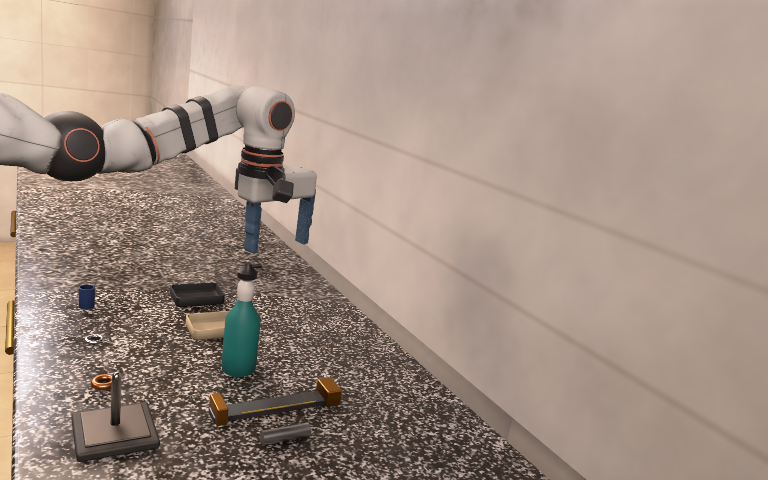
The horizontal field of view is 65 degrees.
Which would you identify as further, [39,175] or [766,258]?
[39,175]

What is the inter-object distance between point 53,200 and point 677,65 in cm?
170.6

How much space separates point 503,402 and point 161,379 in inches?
22.35

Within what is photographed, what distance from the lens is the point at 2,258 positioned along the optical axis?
3.611m

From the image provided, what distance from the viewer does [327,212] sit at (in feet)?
5.355

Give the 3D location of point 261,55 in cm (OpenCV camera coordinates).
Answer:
(-41.7, -62.7, 206.4)

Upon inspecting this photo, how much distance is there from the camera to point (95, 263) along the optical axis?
1.388m

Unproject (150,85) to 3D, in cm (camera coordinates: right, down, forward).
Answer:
(-153.5, -101.6, 399.1)

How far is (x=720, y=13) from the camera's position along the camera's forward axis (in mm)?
709

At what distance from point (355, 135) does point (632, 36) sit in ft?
2.587

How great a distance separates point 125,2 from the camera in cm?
377.1

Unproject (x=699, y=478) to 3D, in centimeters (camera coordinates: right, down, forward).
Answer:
(38.4, 29.0, 73.8)

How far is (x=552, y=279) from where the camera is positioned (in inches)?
37.00

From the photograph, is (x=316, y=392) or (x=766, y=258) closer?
(x=766, y=258)

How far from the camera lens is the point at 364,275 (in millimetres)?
1459

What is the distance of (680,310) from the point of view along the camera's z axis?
0.757 metres

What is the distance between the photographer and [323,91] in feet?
5.393

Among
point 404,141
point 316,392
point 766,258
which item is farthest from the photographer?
point 404,141

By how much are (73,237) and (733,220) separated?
144.5cm

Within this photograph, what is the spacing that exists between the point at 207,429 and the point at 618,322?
23.49 inches

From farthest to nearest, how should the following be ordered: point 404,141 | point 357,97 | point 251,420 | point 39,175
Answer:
point 39,175 → point 357,97 → point 404,141 → point 251,420

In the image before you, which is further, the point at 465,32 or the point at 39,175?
the point at 39,175

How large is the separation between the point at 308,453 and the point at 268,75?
1460 mm
